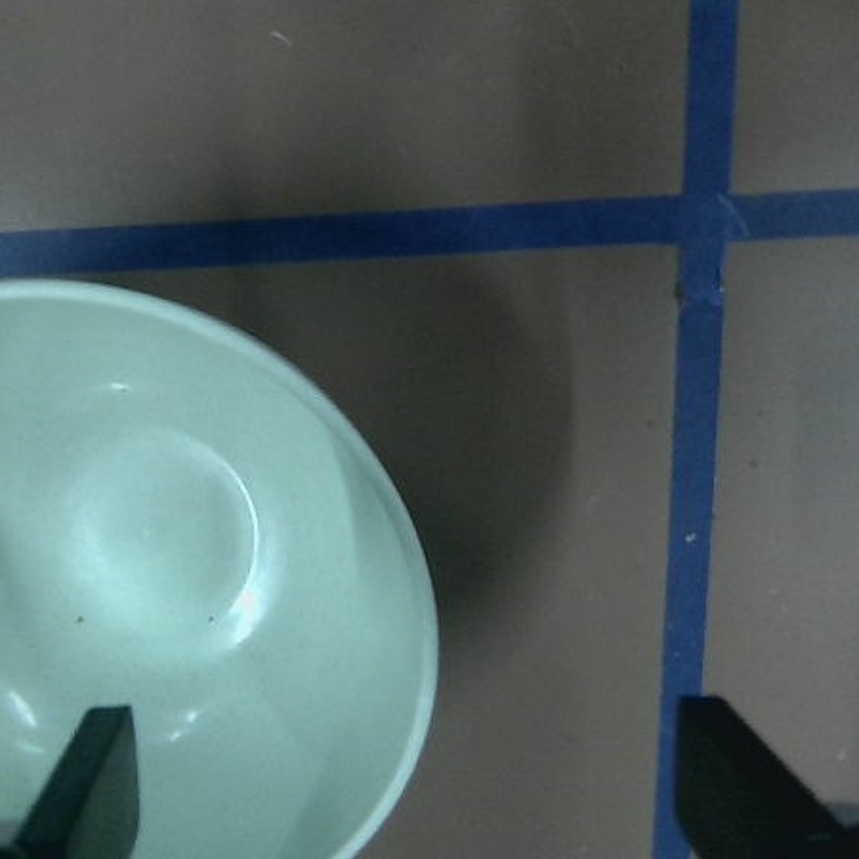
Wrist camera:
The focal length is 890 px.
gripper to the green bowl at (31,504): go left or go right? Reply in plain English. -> For the green bowl, it's left.
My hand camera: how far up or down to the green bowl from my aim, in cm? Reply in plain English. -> Should be 2.7 centimetres up.
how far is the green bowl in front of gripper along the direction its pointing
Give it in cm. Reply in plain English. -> Approx. 5.3 centimetres.
